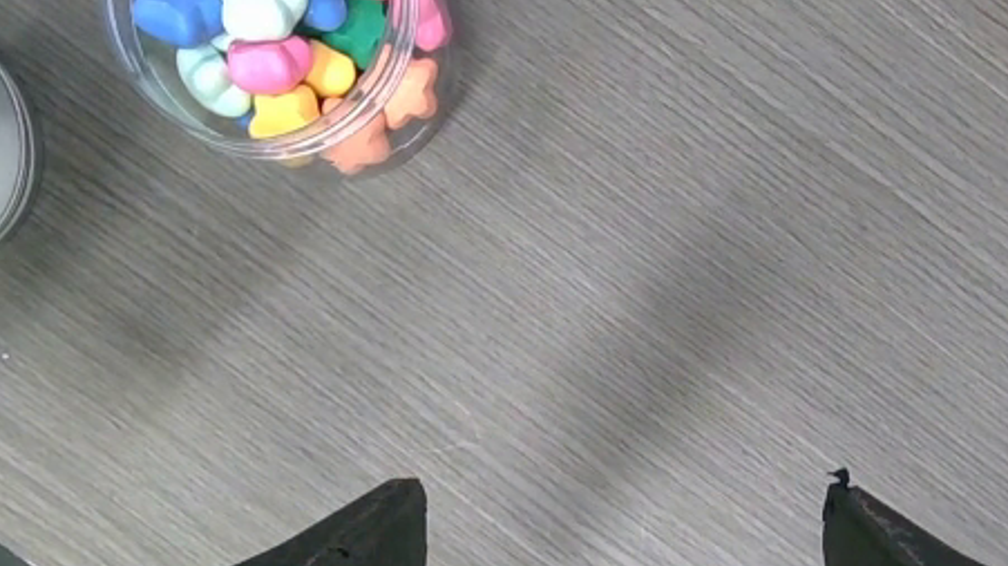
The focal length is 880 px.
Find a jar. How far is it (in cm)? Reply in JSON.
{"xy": [358, 133], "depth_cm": 26.9}
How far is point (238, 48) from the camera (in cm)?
24.4
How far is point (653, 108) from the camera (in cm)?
28.7
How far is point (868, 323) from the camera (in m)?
0.292
